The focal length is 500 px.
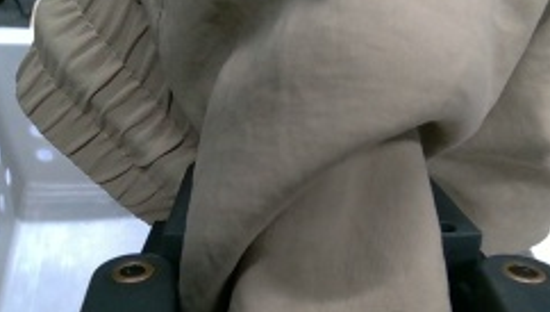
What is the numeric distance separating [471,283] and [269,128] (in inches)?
1.61

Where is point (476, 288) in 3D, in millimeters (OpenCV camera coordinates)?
(30, 20, 74)

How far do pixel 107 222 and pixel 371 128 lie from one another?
207 mm

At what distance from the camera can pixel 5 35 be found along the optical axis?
0.200 metres

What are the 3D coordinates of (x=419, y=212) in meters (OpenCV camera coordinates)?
(0.020, 0.008, 0.068)

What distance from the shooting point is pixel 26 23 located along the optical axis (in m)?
1.383

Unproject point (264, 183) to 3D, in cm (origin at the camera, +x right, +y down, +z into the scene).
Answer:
(-0.1, 0.4, 6.5)

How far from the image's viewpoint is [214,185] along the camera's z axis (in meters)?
0.069

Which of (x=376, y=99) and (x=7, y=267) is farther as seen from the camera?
(x=7, y=267)

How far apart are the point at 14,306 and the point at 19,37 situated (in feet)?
0.371

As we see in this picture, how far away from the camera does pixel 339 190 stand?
0.225 ft

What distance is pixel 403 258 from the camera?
66 mm

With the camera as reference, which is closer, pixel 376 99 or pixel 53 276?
pixel 376 99

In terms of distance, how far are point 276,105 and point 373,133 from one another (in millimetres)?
13

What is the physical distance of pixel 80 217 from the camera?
242 millimetres

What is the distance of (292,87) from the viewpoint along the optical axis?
0.063m

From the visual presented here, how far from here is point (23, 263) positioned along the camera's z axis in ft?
0.725

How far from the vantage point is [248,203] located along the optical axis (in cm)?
6.6

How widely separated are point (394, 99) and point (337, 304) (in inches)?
1.09

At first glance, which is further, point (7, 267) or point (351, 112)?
point (7, 267)
